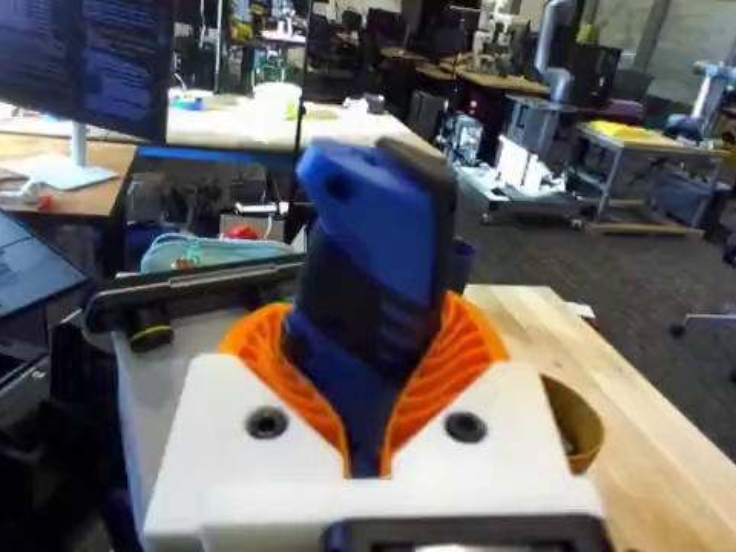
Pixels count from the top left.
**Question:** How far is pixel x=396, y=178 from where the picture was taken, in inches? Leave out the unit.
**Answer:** 6.3

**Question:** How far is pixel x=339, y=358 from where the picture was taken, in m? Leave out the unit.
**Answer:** 0.173

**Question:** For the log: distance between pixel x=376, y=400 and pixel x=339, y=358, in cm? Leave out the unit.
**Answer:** 1.8

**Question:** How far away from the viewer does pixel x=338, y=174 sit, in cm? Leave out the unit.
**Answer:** 16.1

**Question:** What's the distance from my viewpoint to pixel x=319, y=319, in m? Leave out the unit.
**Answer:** 0.172

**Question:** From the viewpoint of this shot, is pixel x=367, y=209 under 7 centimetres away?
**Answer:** No

